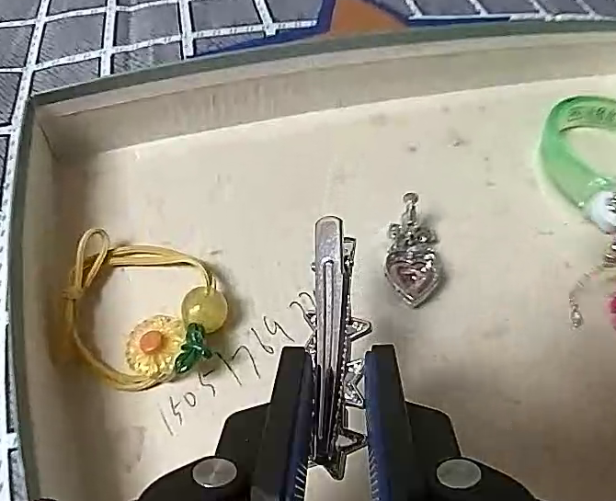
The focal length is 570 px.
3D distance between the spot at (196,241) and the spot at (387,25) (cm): 15.4
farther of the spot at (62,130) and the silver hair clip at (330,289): spot at (62,130)
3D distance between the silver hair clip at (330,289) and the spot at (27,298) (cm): 8.4
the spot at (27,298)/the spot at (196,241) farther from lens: spot at (196,241)
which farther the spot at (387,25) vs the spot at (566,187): spot at (387,25)
